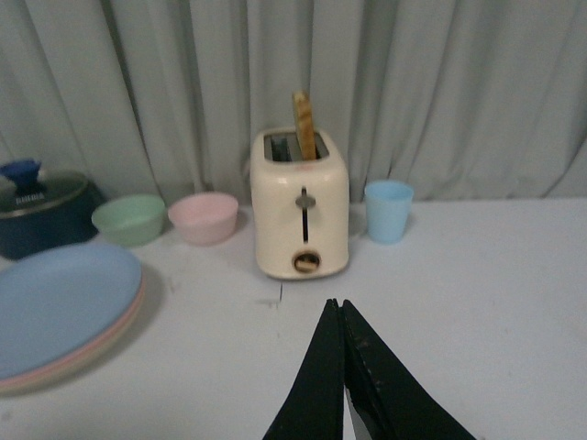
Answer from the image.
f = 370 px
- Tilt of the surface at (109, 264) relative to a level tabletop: 47°
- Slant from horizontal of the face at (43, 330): 1°
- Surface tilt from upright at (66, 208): 1°
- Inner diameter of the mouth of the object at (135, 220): 0.105 meters
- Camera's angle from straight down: 60°
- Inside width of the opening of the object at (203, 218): 0.109 meters
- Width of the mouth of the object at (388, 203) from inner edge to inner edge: 0.072 meters
